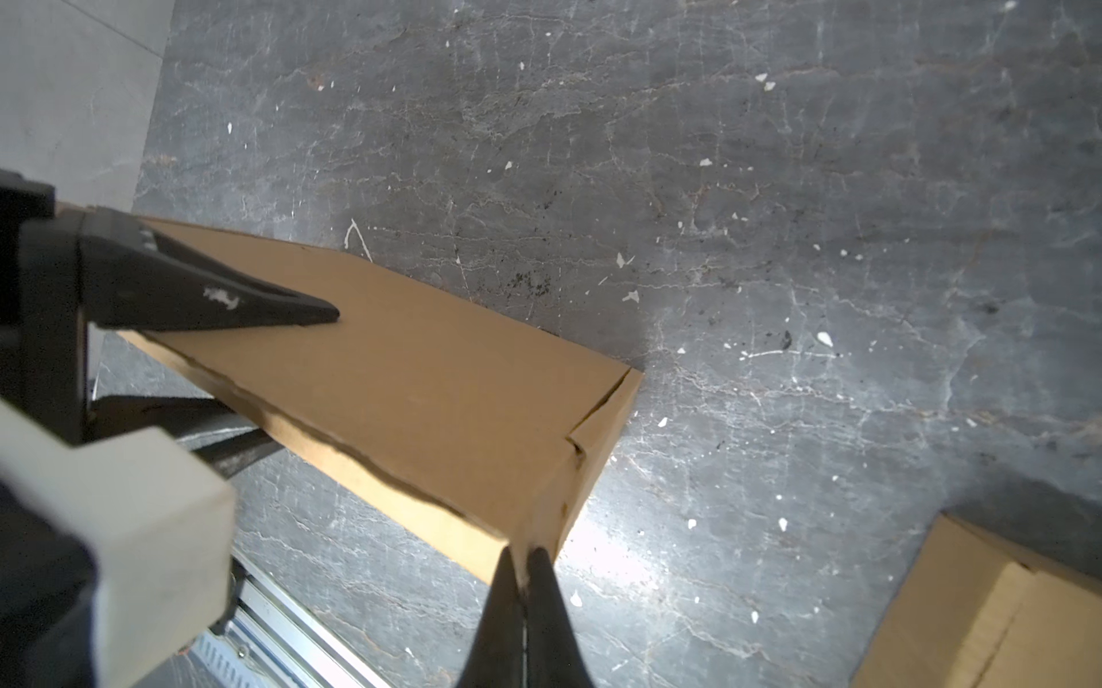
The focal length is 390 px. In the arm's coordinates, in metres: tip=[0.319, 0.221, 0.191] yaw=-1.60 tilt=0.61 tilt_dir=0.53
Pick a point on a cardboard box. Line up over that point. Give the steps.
Cardboard box: pixel (970, 622)
Where the gripper would land: (615, 435)
Gap right in the image ≈ 0.154 m
Gap up in the image ≈ -0.059 m
Image right, in the arm's axes = (cos(yaw), sin(yaw)) = (cos(-1.60), sin(-1.60)) = (-0.029, -1.000)
Image up, in the arm's axes = (-sin(yaw), cos(yaw)) = (1.000, -0.029)
Move = gap right × image right + gap up × image up = 0.154 × (-0.029, -1.000) + (-0.059) × (1.000, -0.029) = (-0.063, -0.152) m
Target = tip + move = (0.319, 0.221) + (-0.063, -0.152) = (0.256, 0.069) m
Length of the move = √((-0.063)² + (-0.152)²) = 0.165 m
Lined up to begin with (within 0.02 m)? 0.165 ≥ 0.02, so no
